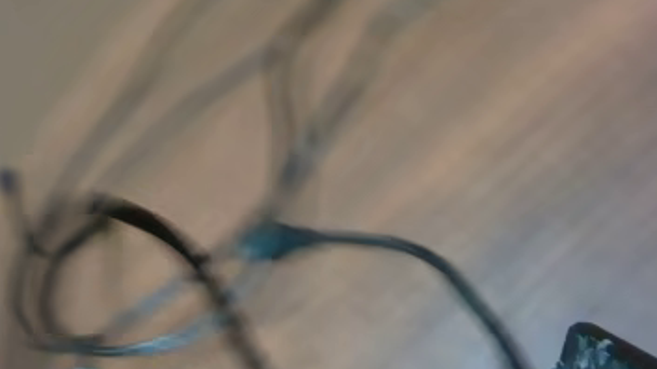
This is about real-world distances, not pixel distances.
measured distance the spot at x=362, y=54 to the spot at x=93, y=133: 259 mm
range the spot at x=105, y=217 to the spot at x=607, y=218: 317 mm
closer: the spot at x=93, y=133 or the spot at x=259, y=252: the spot at x=259, y=252
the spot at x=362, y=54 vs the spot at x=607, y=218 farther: the spot at x=362, y=54
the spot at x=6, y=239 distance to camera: 489 mm
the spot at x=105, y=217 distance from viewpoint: 412 mm
